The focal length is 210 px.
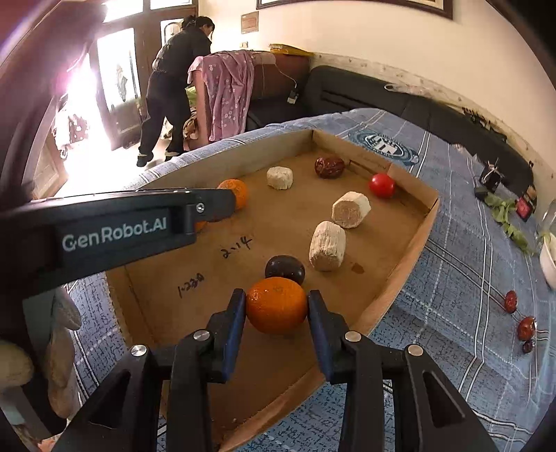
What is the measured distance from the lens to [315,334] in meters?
0.090

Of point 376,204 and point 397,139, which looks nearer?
point 376,204

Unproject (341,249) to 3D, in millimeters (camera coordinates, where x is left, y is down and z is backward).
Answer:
(-48, 7, -149)

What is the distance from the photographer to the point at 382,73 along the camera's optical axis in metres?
1.049

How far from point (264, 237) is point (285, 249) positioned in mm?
20

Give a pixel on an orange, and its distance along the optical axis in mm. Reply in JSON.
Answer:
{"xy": [276, 304], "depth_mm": 106}

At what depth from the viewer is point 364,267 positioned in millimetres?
166

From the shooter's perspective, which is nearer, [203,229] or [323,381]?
[323,381]

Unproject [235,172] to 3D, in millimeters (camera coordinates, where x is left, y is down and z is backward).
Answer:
(46, -79, -237)

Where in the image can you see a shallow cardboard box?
[399,275]

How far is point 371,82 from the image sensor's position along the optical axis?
101.9cm

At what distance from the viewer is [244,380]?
0.350 ft

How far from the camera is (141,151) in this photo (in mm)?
1492

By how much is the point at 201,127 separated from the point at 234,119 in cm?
29.4

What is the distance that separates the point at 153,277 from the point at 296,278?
4.32 inches

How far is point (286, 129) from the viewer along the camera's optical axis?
34.7 cm

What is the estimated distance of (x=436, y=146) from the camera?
0.421m

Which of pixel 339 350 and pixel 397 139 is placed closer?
pixel 339 350

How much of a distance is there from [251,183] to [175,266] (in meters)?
0.126
